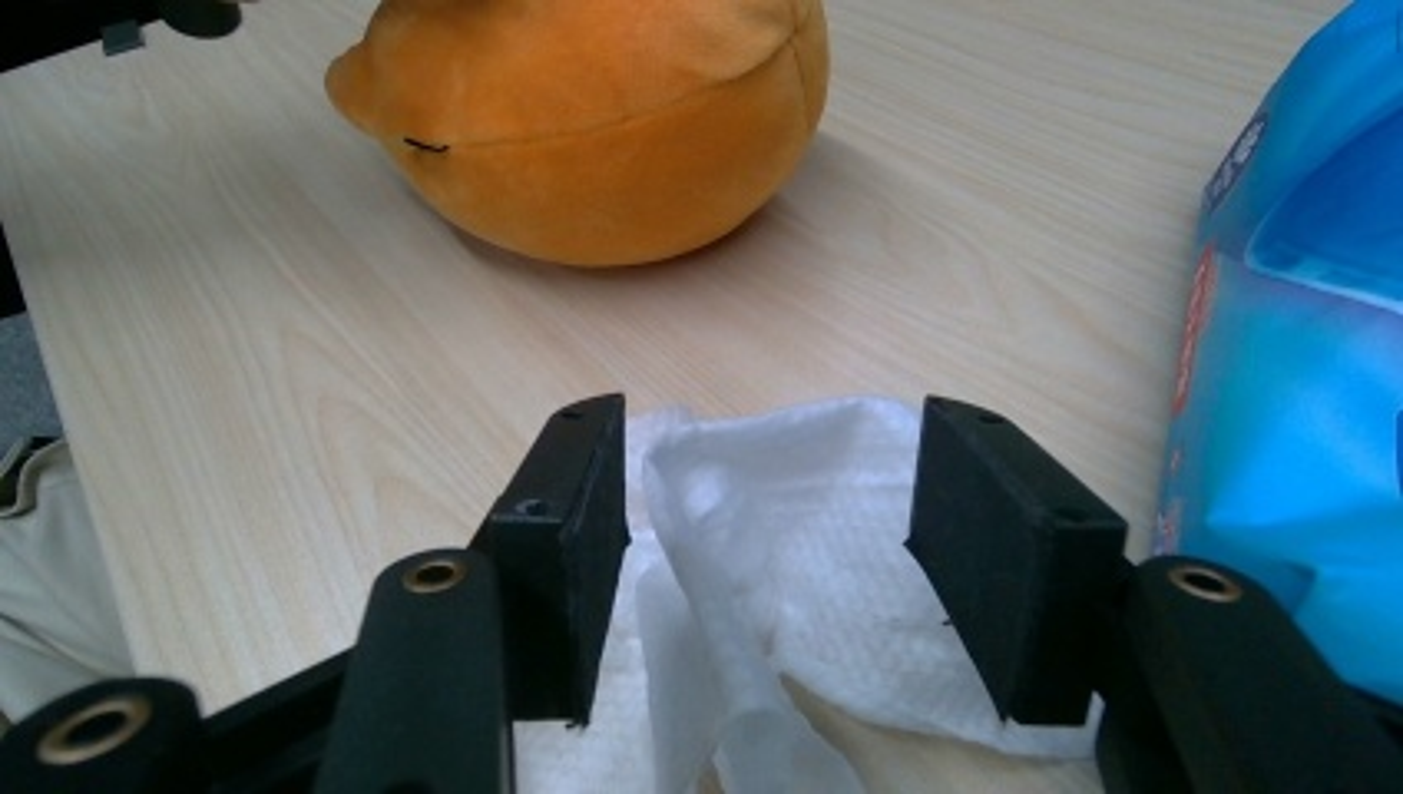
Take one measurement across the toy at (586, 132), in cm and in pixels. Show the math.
True span ≈ 13.2 cm
Endpoints: (368, 132), (812, 132)
Span in pixels = 812 - 368 = 444 px
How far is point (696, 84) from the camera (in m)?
0.182
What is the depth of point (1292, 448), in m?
0.114
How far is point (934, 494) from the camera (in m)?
0.096
